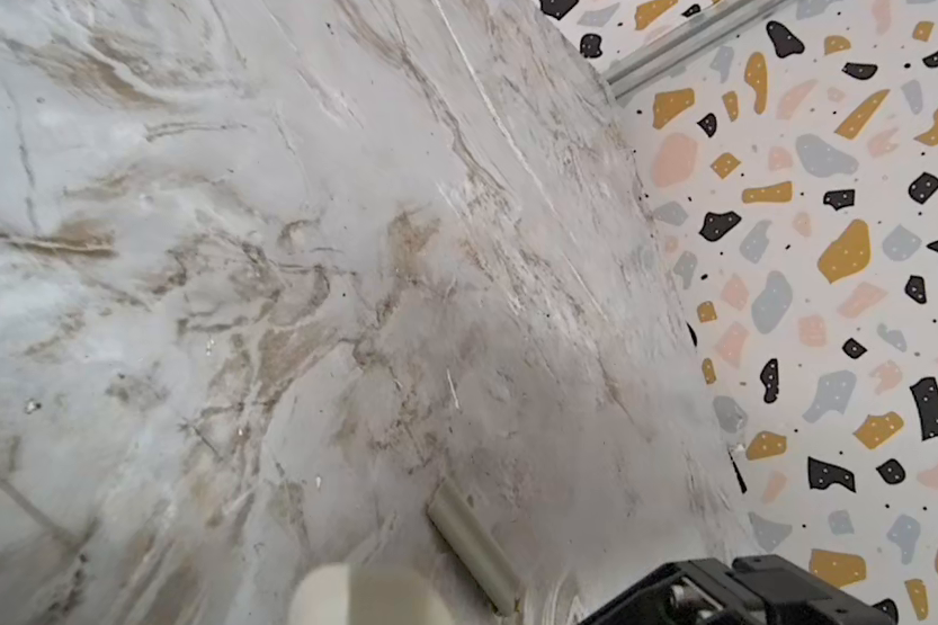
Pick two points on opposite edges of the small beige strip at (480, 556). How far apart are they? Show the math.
Physical size ~ 5.9 cm
Endpoints: (435, 493), (519, 611)
Apparent size = sqrt((519 - 435)**2 + (611 - 493)**2) = 145 px
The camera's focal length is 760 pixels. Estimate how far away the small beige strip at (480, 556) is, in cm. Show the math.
Depth = focal length * physical size / apparent size = 760 * 5.9 / 145 = 30.9 cm
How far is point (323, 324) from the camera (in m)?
0.298
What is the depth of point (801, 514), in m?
0.757
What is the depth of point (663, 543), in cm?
51.3
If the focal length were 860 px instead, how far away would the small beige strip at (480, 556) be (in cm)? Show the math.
Depth = focal length * physical size / apparent size = 860 * 5.9 / 145 = 35.0 cm
